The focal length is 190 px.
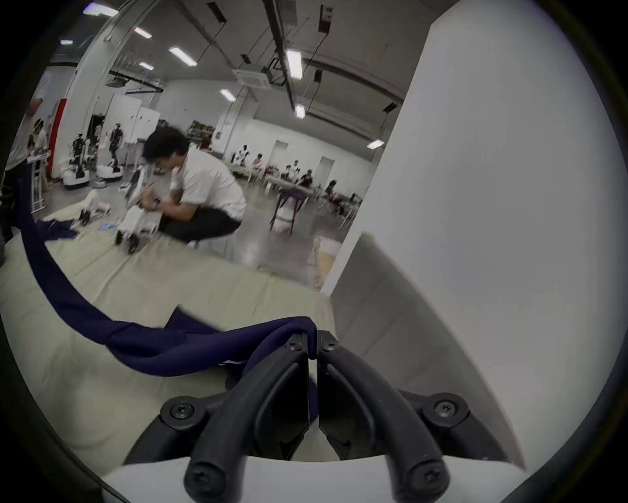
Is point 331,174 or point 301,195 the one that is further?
point 331,174

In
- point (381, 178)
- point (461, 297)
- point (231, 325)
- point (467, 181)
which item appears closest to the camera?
point (461, 297)

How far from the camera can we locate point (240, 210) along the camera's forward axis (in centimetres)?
111.1

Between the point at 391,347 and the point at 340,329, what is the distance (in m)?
0.322

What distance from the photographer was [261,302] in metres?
0.721

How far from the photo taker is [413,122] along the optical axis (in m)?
0.779

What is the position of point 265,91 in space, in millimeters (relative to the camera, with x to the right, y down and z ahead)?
(-2095, -6887, 5828)

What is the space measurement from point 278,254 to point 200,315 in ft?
6.046

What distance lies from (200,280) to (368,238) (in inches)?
28.74

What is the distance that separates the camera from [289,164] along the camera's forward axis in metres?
7.098

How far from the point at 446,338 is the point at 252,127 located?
8.780 meters

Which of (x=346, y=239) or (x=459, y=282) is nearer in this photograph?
(x=459, y=282)

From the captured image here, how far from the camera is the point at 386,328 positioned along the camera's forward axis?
17.30 inches

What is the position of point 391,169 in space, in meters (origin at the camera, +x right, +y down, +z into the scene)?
(0.438, -0.464, 0.923)

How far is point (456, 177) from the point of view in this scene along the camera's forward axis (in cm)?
43.4

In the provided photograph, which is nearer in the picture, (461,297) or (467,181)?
(461,297)

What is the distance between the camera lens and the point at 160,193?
251.1cm

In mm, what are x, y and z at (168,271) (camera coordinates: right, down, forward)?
(-601, 81, 616)

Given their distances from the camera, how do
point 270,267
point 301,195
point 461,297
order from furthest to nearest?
point 301,195
point 270,267
point 461,297

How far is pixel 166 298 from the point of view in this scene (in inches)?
19.90

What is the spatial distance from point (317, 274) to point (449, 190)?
181.2 cm

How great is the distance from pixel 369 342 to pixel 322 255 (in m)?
2.244

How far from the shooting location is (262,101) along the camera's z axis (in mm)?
6073
